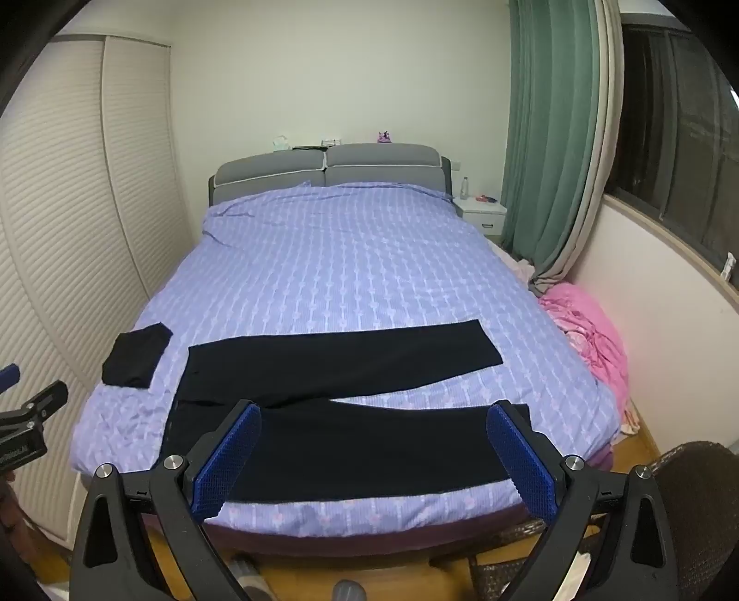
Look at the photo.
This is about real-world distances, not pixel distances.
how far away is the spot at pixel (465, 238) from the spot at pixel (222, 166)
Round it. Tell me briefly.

Roughly 1.8 m.

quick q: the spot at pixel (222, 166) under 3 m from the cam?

yes

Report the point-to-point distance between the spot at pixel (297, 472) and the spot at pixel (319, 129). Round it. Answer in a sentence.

The distance is about 2.2 m.

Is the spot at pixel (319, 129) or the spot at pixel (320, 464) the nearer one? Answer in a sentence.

Pretty sure it's the spot at pixel (320, 464).

